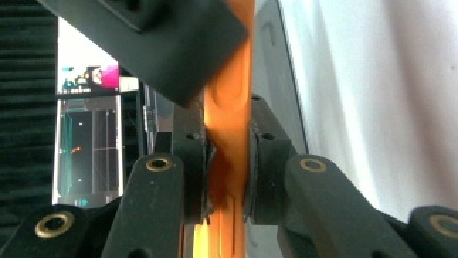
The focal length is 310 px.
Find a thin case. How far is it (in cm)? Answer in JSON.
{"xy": [231, 102], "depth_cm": 8.4}
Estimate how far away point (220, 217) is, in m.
0.087
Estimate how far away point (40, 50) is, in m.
2.019
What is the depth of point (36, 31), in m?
2.052
